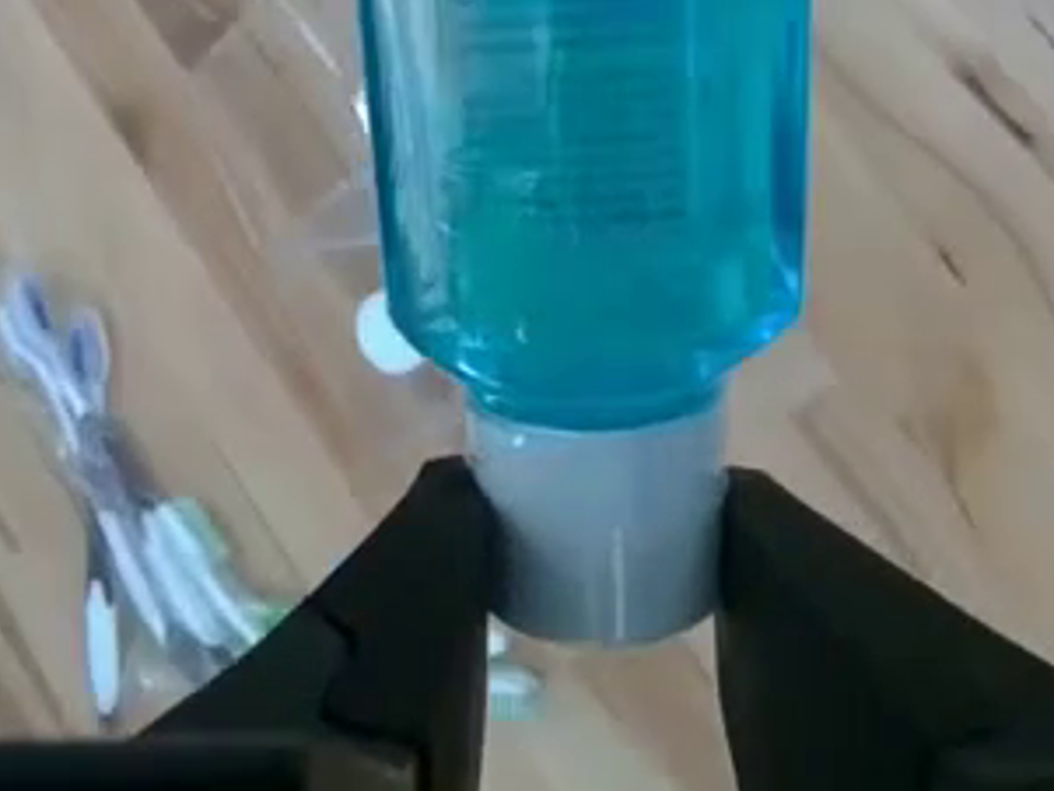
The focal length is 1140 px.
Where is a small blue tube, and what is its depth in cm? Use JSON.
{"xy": [576, 36], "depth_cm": 8.3}
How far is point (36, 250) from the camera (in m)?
0.488
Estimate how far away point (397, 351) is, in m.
0.411
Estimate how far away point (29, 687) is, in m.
0.530
